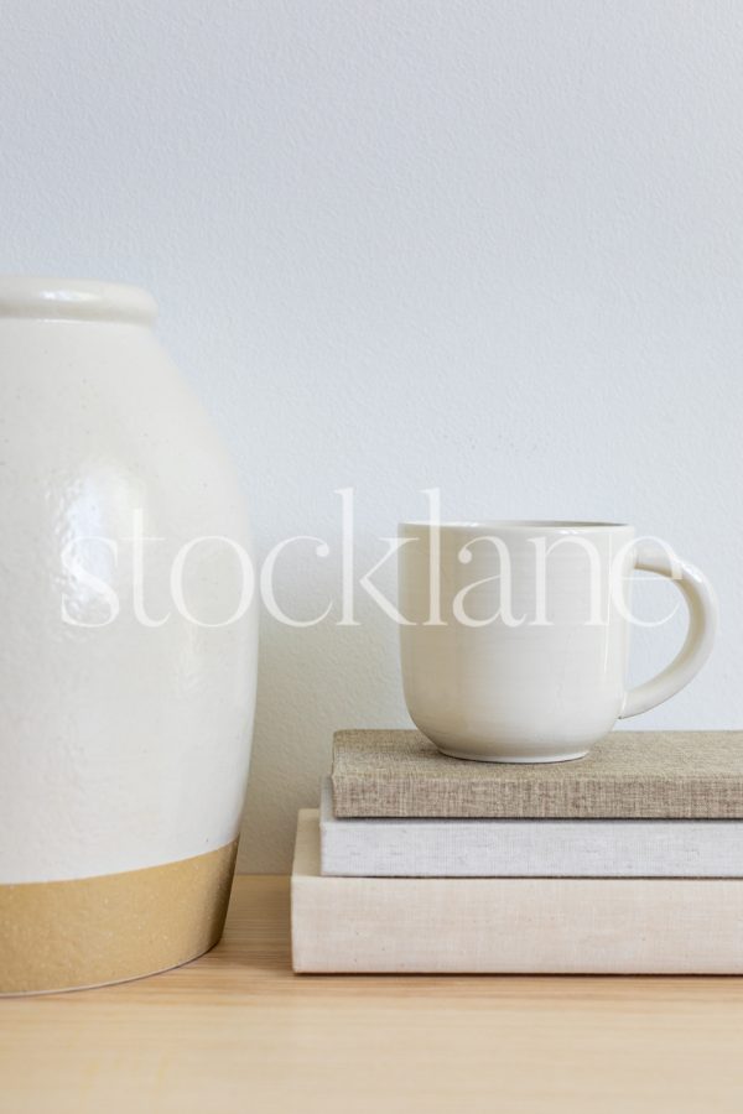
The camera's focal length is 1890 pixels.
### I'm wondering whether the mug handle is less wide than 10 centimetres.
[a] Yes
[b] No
a

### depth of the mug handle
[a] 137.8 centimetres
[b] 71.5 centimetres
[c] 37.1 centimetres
b

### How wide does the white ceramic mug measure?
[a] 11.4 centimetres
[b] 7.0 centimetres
a

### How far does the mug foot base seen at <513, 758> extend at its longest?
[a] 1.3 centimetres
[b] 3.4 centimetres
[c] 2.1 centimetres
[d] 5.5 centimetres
d

